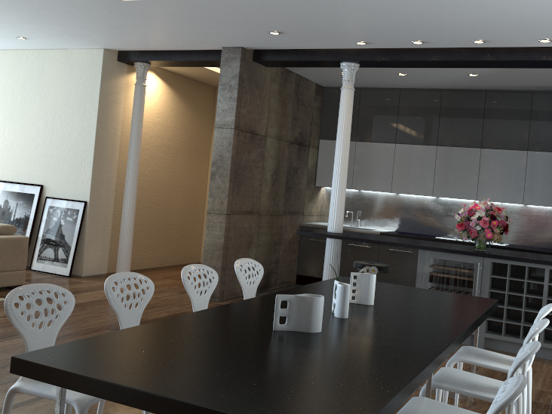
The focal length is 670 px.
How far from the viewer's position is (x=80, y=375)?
217 cm

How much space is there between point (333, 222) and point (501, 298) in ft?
6.45

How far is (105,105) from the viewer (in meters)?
8.77

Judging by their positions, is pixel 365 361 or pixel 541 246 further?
pixel 541 246

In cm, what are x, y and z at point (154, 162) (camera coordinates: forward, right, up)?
(988, -181, 66)

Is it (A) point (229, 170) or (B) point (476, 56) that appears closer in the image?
(B) point (476, 56)

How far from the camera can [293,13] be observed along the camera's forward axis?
240 inches

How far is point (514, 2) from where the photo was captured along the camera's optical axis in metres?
5.19

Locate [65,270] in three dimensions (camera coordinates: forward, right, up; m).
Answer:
(8.60, -2.70, -0.81)

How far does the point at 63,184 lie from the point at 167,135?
74.3 inches

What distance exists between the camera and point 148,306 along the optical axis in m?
7.17

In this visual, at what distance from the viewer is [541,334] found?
6.43 meters

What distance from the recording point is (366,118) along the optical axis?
9900mm

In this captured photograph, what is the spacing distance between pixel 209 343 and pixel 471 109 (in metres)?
7.42

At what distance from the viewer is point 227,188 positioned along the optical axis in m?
7.81

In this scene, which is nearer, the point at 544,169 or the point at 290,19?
the point at 290,19

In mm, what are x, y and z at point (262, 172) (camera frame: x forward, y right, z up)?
(8549, -180, 446)

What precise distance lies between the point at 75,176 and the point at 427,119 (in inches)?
194

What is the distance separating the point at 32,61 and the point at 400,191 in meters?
5.49

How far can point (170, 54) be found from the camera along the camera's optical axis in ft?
28.0

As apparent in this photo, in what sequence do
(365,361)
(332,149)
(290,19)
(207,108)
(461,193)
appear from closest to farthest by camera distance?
(365,361) → (290,19) → (461,193) → (332,149) → (207,108)

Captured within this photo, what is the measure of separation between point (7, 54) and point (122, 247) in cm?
325

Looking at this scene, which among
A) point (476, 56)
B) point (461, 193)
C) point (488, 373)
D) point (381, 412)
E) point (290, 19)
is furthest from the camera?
point (461, 193)
